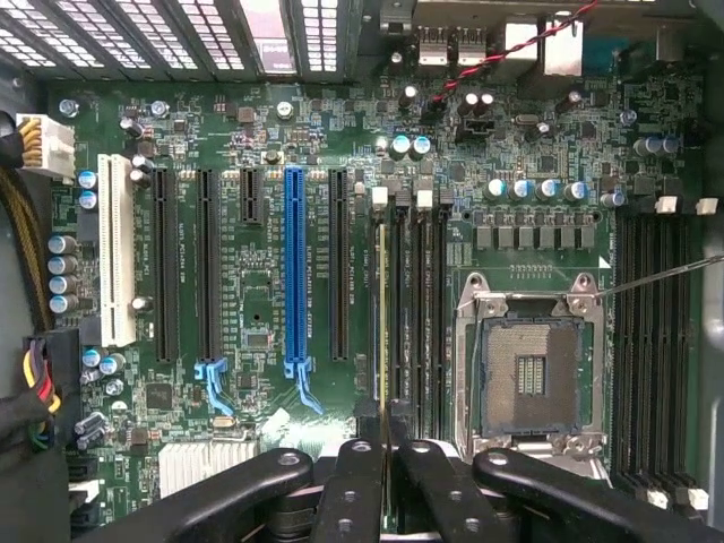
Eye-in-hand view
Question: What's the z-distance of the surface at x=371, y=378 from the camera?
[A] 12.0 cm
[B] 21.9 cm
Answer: B

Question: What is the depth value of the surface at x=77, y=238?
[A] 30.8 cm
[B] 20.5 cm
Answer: B

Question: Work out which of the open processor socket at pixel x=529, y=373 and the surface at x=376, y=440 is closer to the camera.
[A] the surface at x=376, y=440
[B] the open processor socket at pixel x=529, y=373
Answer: A

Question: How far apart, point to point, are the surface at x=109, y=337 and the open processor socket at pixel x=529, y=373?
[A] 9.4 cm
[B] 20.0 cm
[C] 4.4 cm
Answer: B

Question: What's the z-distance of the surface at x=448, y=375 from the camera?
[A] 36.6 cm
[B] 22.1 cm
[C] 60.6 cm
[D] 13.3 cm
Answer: B

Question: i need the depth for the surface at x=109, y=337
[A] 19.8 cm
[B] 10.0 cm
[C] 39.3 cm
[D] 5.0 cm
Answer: A

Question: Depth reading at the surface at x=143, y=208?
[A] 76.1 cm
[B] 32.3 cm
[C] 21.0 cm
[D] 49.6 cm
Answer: C

